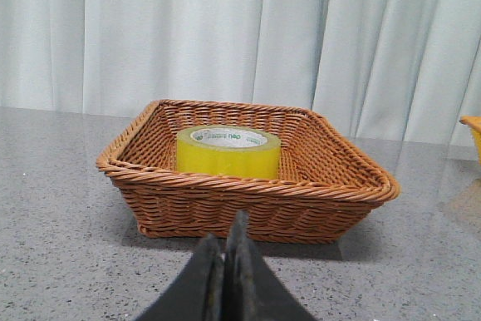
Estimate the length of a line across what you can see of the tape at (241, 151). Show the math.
True span ≈ 10.4 cm
Edges: (177, 146), (279, 155)
Span in pixels = √((279 − 177)² + (155 − 146)²) = 102 px
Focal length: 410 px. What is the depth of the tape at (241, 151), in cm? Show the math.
Distance = focal length × true span ÷ span in pixels = 410 × 10.4 ÷ 102 = 41.8 cm
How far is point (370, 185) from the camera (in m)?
0.356
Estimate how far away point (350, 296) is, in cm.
29.2
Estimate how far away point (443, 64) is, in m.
0.758
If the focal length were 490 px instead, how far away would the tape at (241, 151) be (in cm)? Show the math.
Distance = focal length × true span ÷ span in pixels = 490 × 10.4 ÷ 102 = 50.0 cm
